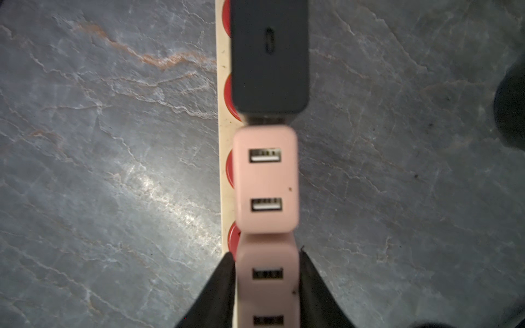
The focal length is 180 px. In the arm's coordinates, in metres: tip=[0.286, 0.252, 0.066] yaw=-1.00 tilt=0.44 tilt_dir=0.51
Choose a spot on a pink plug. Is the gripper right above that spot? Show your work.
Pink plug: at (267, 287)
Going straight down, the gripper lands at: (264, 265)
Error right in the image: about 0.002 m
Error up in the image: about 0.003 m
Image right, in the arm's axes = (cos(yaw), sin(yaw)) = (cos(-1.00), sin(-1.00)) = (0.540, -0.841)
Image up, in the arm's axes = (-sin(yaw), cos(yaw)) = (0.841, 0.540)
Move = error right * image right + error up * image up = 0.002 * (0.540, -0.841) + 0.003 * (0.841, 0.540) = (0.004, 0.000) m
New position = tip + move = (0.286, 0.252) + (0.004, 0.000) = (0.290, 0.252) m
Distance to move = sqrt(0.004^2 + 0.000^2) = 0.004 m
Lined up (within 0.02 m)? 0.004 < 0.02, so yes
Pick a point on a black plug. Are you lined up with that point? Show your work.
Black plug: at (270, 54)
Going straight down, the gripper lands at: (264, 265)
Error right in the image: about 0.002 m
Error up in the image: about 0.088 m
Image right, in the arm's axes = (cos(yaw), sin(yaw)) = (cos(-1.00), sin(-1.00)) = (0.540, -0.841)
Image up, in the arm's axes = (-sin(yaw), cos(yaw)) = (0.841, 0.540)
Move = error right * image right + error up * image up = 0.002 * (0.540, -0.841) + 0.088 * (0.841, 0.540) = (0.075, 0.046) m
New position = tip + move = (0.286, 0.252) + (0.075, 0.046) = (0.361, 0.298) m
Distance to move = sqrt(0.075^2 + 0.046^2) = 0.088 m
Lined up (within 0.02 m)? 0.088 >= 0.02, so no
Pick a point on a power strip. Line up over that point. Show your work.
Power strip: at (225, 134)
Going straight down, the gripper lands at: (264, 265)
Error right in the image: about -0.026 m
Error up in the image: about 0.067 m
Image right, in the arm's axes = (cos(yaw), sin(yaw)) = (cos(-1.00), sin(-1.00)) = (0.540, -0.841)
Image up, in the arm's axes = (-sin(yaw), cos(yaw)) = (0.841, 0.540)
Move = error right * image right + error up * image up = -0.026 * (0.540, -0.841) + 0.067 * (0.841, 0.540) = (0.042, 0.058) m
New position = tip + move = (0.286, 0.252) + (0.042, 0.058) = (0.328, 0.310) m
Distance to move = sqrt(0.042^2 + 0.058^2) = 0.072 m
Lined up already (within 0.02 m)? 0.072 >= 0.02, so no
